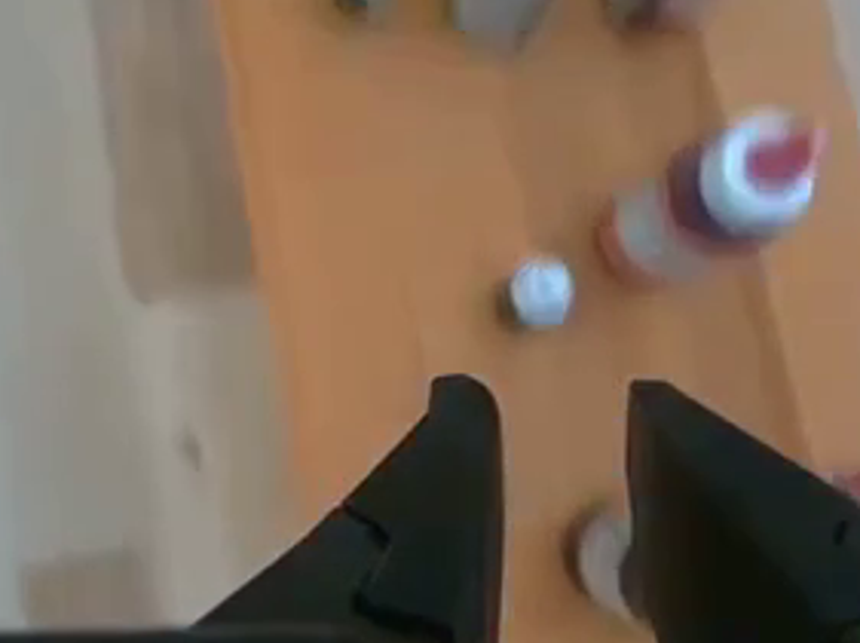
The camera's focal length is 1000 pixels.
Prompt: The small bottle near column 726, row 197 less wide than 5.1 cm? (yes/no)
Response: Yes.

